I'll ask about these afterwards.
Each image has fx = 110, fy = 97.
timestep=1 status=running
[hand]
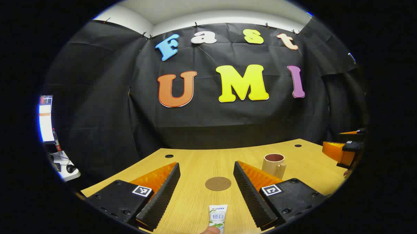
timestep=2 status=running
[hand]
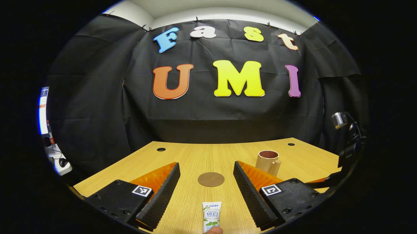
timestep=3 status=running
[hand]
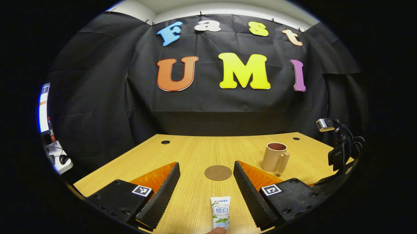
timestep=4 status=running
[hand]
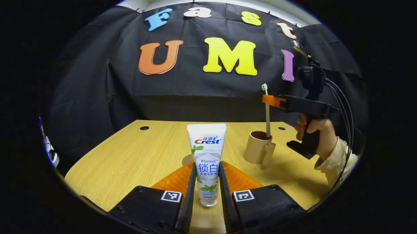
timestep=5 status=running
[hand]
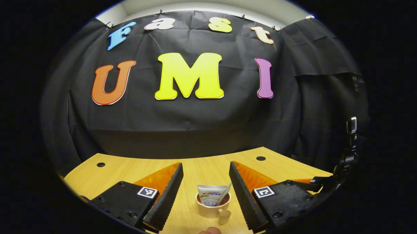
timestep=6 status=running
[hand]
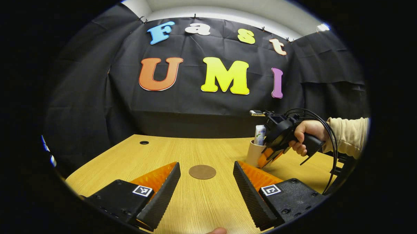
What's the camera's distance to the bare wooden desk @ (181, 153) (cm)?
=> ~44.1 cm.
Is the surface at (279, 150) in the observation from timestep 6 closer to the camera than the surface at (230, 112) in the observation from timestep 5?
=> Yep.
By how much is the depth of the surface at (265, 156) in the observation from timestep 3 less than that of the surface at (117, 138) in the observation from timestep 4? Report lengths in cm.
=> 5.6 cm.
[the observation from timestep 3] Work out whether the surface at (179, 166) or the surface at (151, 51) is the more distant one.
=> The surface at (151, 51).
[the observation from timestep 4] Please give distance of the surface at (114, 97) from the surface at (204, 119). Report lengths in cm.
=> ~62.3 cm.
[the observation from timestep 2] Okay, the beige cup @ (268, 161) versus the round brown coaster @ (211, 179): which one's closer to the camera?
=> The beige cup.
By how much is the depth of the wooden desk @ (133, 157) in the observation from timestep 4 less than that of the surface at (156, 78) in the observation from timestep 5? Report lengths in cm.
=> 20.3 cm.
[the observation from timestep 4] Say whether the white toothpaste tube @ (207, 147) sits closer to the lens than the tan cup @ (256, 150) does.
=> Yep.
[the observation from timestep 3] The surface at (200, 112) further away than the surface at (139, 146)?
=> Yep.
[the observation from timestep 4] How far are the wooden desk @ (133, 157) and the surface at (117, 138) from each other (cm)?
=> ~19.3 cm.
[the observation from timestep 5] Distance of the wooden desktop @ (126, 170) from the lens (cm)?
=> ~32.3 cm.
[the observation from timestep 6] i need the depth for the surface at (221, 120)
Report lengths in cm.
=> ~71.2 cm.
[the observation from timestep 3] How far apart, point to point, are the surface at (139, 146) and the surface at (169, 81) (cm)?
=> ~48.0 cm.
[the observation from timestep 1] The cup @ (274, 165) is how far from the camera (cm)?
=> ~26.2 cm.
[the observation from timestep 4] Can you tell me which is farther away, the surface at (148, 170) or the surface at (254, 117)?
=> The surface at (254, 117).
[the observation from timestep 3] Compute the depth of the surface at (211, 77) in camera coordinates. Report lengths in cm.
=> ~66.3 cm.
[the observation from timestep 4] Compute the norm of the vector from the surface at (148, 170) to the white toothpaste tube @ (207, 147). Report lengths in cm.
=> ~23.8 cm.
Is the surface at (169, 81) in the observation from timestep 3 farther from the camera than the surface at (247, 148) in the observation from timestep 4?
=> Yep.
